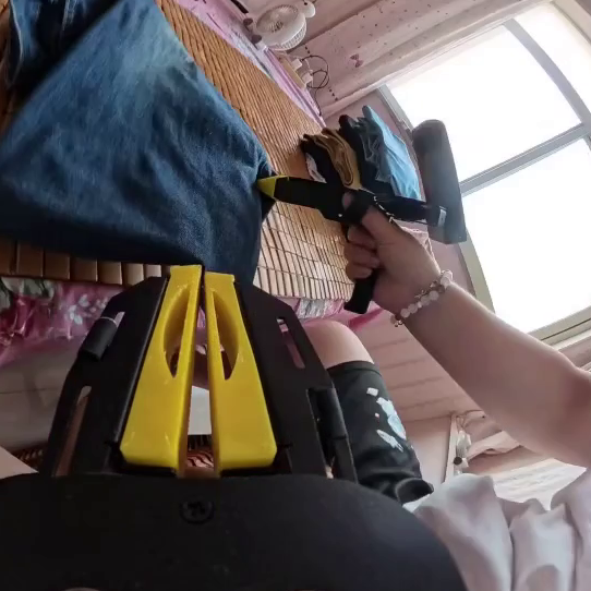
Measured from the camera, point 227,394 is 75 millimeters away.
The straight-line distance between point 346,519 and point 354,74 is 2389 millimeters.
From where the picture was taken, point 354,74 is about 1815 millimeters away.
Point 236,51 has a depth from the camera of 801 millimeters.
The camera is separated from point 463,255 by 1736 millimeters.
